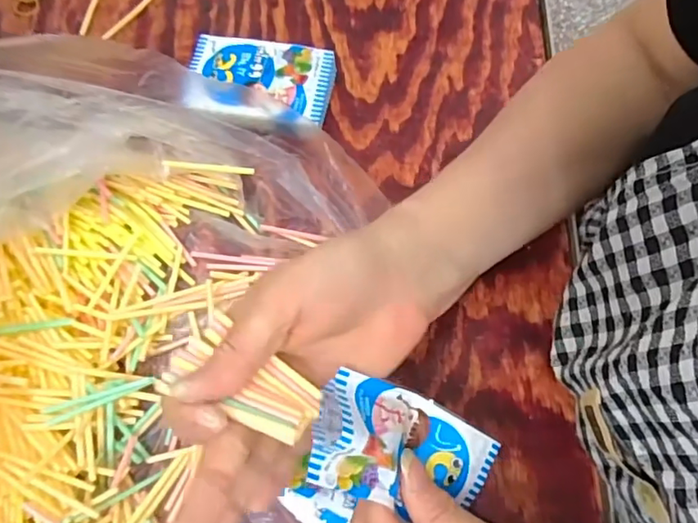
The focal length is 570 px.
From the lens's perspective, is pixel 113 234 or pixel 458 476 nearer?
pixel 458 476

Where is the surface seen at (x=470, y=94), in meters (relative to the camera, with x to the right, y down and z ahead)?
(0.097, -0.133, 0.450)

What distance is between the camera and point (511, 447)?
358 millimetres

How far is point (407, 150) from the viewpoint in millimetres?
434

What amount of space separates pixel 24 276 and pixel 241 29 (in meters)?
0.259

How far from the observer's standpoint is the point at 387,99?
0.449 metres

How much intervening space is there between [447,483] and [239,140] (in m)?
0.248

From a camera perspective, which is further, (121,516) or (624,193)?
(121,516)

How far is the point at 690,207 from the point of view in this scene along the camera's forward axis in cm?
21.1

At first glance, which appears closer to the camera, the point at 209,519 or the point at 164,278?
the point at 209,519

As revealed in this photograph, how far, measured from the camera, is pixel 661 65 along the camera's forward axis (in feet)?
0.968

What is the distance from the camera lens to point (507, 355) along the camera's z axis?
378 mm

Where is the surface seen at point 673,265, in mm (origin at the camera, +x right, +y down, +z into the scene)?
(127, 2, 219)

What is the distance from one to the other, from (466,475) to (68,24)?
46.7 cm

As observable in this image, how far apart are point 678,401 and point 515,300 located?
200 millimetres

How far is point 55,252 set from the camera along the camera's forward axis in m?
0.376

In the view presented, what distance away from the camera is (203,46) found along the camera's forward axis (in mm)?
444

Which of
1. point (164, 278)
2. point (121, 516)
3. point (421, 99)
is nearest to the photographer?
point (121, 516)

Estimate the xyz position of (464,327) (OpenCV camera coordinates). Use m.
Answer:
(0.079, 0.045, 0.385)

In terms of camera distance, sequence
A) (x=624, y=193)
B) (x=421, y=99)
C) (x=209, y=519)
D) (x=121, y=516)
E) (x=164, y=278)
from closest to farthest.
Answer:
1. (x=209, y=519)
2. (x=624, y=193)
3. (x=121, y=516)
4. (x=164, y=278)
5. (x=421, y=99)

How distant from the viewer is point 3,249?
368mm

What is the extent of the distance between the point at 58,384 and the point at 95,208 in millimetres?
121

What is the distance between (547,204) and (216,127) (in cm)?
21.1
